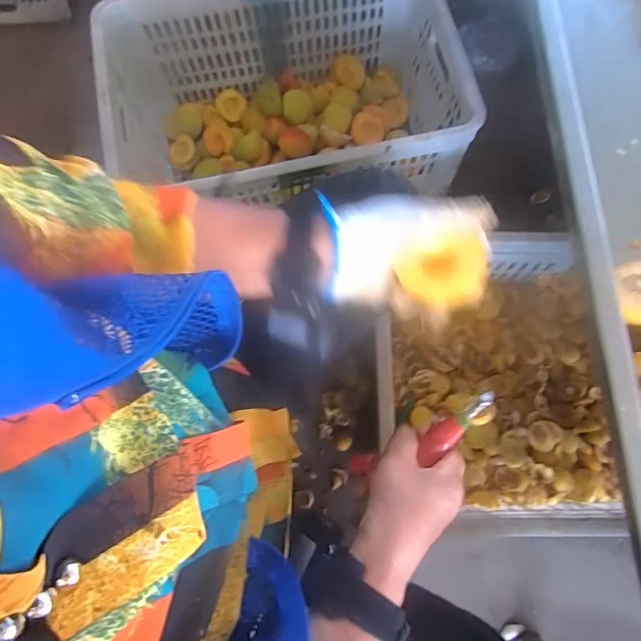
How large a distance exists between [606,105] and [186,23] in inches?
25.19

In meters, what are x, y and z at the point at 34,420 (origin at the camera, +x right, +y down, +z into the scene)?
(-0.110, 0.038, 0.185)

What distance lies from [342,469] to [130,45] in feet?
2.560

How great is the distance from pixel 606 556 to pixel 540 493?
260 mm

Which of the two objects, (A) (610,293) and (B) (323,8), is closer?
(A) (610,293)

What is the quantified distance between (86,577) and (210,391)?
13.9 cm

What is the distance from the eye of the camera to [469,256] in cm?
33.7

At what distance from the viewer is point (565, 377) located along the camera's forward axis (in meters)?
0.653

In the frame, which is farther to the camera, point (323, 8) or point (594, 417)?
point (323, 8)

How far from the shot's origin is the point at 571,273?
0.639 m

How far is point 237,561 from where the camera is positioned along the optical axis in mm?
304

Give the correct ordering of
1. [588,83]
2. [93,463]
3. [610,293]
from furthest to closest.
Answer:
[588,83] > [610,293] > [93,463]

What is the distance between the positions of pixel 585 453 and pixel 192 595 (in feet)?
1.742

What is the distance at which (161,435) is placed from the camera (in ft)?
0.777

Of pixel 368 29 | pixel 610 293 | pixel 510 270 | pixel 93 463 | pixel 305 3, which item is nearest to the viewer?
pixel 93 463

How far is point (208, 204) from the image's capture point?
33.5 centimetres

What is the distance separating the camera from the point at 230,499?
287 mm

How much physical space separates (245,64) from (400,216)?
0.672 metres

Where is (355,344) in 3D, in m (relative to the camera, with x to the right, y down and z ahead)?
(0.062, 0.042, 0.808)

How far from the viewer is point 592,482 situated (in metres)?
0.573

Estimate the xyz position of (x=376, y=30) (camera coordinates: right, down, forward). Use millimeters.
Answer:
(103, -530, 827)

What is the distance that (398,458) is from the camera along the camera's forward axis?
0.343 m

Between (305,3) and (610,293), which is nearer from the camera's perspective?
(610,293)
